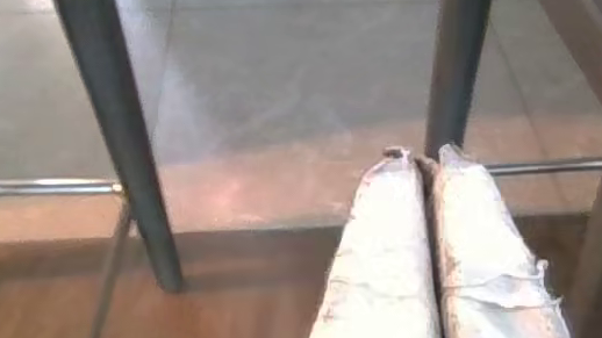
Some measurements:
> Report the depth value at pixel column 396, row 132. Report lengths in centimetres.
Roughly 119 centimetres from the viewpoint.
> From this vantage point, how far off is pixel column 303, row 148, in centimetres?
116 centimetres, roughly.
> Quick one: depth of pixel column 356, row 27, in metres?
Around 1.41 metres.
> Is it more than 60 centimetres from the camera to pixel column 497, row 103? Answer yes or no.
yes
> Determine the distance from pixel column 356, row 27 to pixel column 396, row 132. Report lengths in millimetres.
roughly 306 millimetres
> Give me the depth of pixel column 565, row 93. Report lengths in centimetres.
It's about 125 centimetres away.
